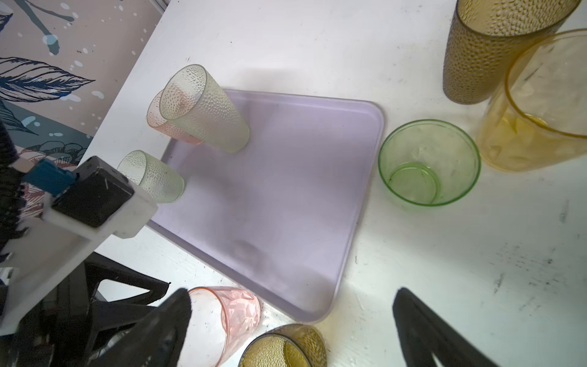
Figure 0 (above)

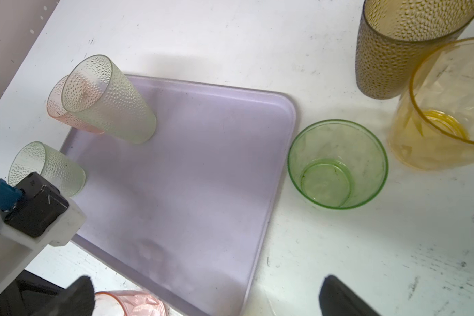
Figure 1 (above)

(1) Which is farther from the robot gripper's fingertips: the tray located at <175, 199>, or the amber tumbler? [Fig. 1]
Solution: amber tumbler
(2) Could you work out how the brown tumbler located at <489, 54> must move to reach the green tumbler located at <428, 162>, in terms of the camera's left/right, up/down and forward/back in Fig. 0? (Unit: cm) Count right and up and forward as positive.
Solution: -1.5, -8.1, +5.5
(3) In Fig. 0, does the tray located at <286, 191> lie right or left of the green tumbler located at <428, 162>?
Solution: left
